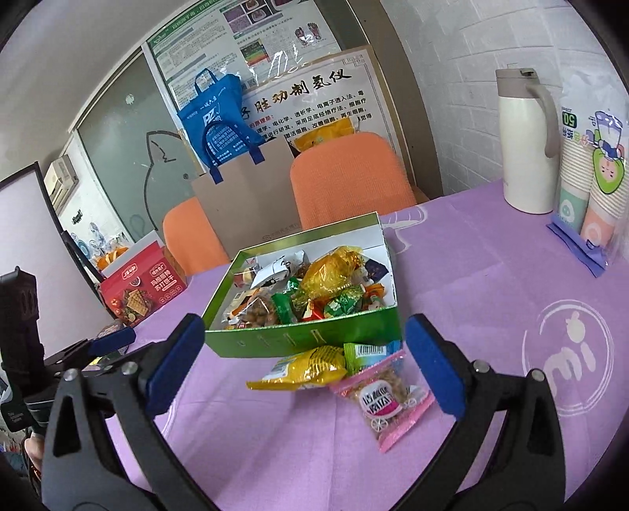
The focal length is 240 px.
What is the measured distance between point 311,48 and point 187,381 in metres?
1.15

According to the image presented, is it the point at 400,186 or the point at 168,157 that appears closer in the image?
the point at 400,186

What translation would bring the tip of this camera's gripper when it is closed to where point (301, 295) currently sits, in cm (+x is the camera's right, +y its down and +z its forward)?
(-0.4, 2.0, 15.4)

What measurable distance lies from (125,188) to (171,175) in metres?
0.42

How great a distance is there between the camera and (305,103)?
2.939ft

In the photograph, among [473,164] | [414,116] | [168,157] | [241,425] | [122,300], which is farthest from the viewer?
[168,157]

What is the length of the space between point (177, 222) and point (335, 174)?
76.0cm

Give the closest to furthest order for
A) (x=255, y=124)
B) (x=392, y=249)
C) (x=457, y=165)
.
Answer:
(x=392, y=249) → (x=457, y=165) → (x=255, y=124)

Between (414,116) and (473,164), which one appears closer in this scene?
(473,164)

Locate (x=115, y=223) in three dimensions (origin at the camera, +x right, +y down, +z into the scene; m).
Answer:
(-1.405, -0.175, 1.395)

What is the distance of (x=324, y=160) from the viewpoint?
724 millimetres

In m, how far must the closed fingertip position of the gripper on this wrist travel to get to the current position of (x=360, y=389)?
0.12

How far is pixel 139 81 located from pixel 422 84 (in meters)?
1.40

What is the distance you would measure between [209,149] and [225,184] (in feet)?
0.60

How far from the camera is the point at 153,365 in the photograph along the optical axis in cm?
6.4

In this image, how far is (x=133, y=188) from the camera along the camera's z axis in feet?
4.02

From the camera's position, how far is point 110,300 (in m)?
0.48

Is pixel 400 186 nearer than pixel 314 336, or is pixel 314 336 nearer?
pixel 314 336

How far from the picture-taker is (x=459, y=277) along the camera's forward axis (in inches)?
11.19

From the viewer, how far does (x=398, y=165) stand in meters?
0.69

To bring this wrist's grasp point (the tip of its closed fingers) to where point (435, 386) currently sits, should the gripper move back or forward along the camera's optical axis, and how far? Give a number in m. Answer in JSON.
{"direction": "back", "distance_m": 0.058}

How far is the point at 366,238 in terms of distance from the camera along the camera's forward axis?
41.6cm

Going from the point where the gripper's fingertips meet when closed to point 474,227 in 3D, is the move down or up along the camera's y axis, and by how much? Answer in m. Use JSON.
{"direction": "up", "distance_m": 0.071}

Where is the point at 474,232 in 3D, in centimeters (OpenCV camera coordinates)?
(29.0, -2.5, 33.5)

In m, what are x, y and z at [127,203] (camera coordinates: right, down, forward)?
(-1.180, -0.292, 1.287)

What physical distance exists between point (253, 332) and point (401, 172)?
64.9 centimetres

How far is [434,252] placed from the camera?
0.35 meters
